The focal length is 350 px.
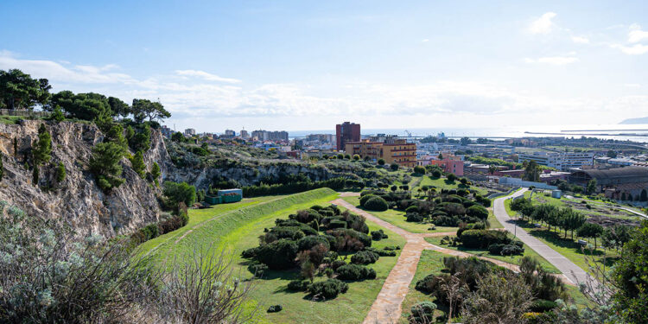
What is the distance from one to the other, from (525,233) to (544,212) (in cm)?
381

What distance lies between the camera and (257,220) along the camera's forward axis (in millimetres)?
43188

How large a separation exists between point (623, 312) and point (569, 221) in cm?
3127

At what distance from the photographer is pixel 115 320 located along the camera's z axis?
26.1ft

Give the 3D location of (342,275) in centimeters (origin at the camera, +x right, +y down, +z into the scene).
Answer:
(129, 785, 2409)

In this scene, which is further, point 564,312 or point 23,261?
point 564,312

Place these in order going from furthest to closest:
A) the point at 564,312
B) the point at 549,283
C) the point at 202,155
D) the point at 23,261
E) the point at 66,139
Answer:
the point at 202,155, the point at 66,139, the point at 549,283, the point at 564,312, the point at 23,261

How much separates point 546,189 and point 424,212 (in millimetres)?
43376

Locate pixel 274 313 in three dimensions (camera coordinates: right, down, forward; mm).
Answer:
(-2618, 7969, 18312)

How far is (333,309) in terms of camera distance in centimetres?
1880

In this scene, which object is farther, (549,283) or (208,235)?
(208,235)

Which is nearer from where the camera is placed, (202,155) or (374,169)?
(202,155)

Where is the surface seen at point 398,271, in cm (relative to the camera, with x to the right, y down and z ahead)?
(547, 803, 2542)

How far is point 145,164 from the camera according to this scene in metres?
42.6

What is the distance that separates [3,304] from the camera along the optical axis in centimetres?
712

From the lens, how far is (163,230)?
35.2 meters

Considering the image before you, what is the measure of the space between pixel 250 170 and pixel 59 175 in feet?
112

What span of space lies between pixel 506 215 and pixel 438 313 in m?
35.2

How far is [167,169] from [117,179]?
21.5 metres

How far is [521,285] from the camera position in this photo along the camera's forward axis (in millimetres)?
12445

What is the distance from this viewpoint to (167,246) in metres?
27.9

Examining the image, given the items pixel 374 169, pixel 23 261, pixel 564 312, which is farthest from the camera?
pixel 374 169

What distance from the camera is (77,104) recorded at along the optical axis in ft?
148
